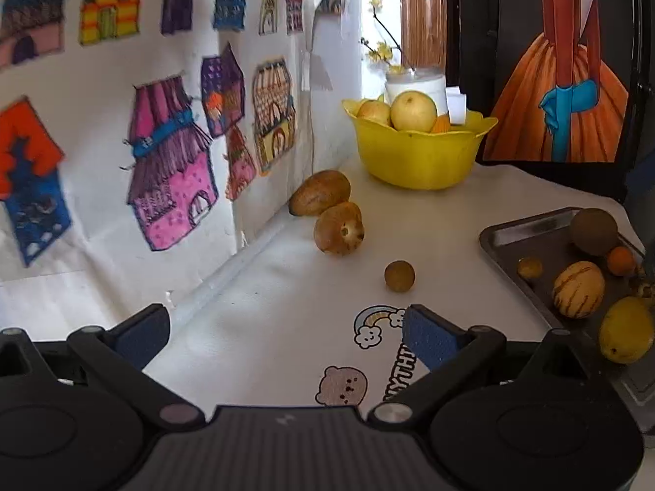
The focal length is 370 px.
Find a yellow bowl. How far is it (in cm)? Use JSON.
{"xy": [418, 152], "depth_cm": 41.2}
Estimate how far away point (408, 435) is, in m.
0.053
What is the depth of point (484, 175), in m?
0.508
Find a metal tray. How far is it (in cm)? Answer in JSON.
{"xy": [524, 229], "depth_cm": 35.8}
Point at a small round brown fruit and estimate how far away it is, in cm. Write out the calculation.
Position in the image: (399, 275)
Endpoints: (399, 260), (399, 293)
Apparent size = 293 - 260 = 33 px
Actual size ≈ 2.9 cm
Depth = focal length * actual size / apparent size = 370 * 2.9 / 33 = 32.5 cm
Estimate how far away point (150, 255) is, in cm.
22.5
